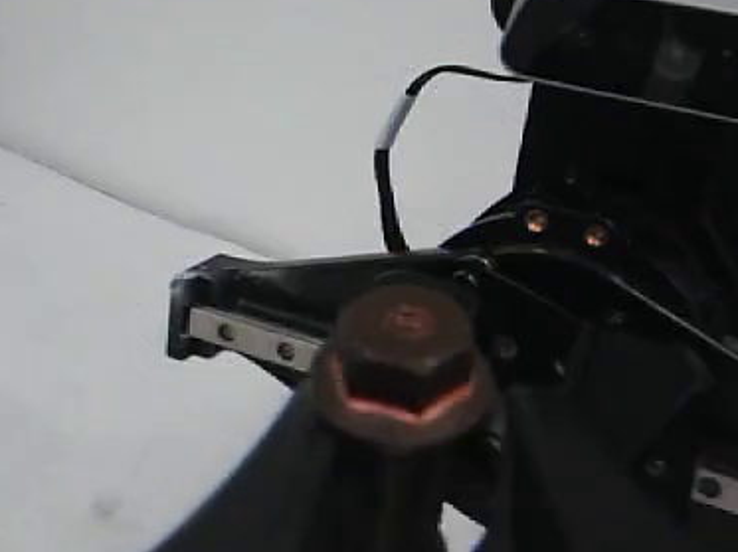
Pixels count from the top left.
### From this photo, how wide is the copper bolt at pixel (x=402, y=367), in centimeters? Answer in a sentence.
To fit around the copper bolt at pixel (x=402, y=367), the fingers should spread 1.8 cm.

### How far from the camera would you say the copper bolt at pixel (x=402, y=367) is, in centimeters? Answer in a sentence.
The copper bolt at pixel (x=402, y=367) has a depth from the camera of 10.2 cm.

